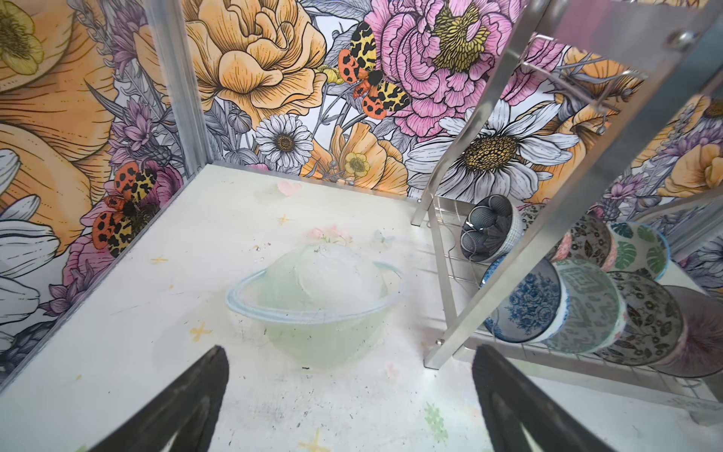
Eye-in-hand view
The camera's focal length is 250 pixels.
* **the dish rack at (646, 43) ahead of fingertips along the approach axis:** 11.6 centimeters
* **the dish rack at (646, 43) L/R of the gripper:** Right
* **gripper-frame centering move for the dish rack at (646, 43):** Right 17.8 centimeters, up 10.7 centimeters
